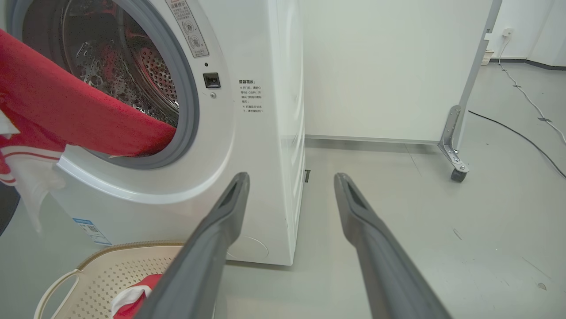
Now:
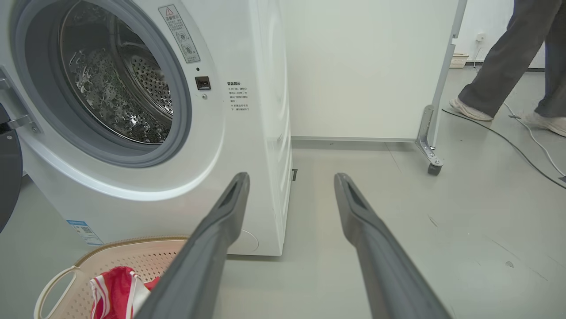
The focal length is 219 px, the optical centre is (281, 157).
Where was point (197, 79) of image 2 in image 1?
[205, 75]
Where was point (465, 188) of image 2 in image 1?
[493, 198]
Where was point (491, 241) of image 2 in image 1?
[521, 258]
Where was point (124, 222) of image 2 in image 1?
[130, 223]
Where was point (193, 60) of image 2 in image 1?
[201, 54]
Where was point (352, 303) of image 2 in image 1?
out of view
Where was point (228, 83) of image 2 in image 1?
[240, 81]
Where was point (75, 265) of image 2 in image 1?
[78, 268]
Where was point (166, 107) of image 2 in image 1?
[176, 102]
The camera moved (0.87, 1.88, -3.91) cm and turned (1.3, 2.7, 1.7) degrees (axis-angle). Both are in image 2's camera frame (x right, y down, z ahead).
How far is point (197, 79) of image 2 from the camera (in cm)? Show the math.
In image 1: (205, 75)
Lens distortion: small
Without the rotation = (205, 75) rotated by (-1.3, -2.7, -1.7) degrees = (192, 82)
Disparity in x = 192 - 197 = -5 px, too small to triangulate
Depth by eye ≈ 33.3 cm
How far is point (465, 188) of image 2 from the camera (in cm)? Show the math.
In image 1: (493, 198)
Lens distortion: too large to triangulate
Depth by eye ≈ 75.3 cm
